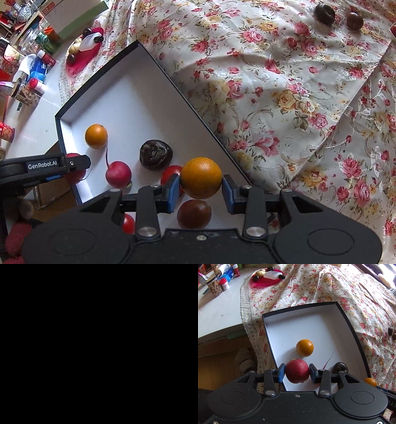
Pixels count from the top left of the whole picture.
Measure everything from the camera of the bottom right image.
Estimate how far the red round fruit at (297, 369) lies from the bottle at (271, 275) in the physical scene.
A) 18.8 in B) 10.7 in

A)

The bottle at (271, 275) is how far from the camera?
A) 3.0 in B) 5.0 in C) 14.2 in D) 8.4 in

C)

How much distance separates the camera from the surface at (374, 313)?
A) 10.6 in B) 22.5 in

A)

Is the surface at (297, 389) at less than 15 in from the camera?
A) Yes B) No

A)

how far between the surface at (374, 313) and the surface at (352, 325)
A) 4.0 in B) 6.7 in

B)

Given the surface at (326, 321) and the red round fruit at (297, 369), return the one closer to the camera.
A) the red round fruit at (297, 369) B) the surface at (326, 321)

A)

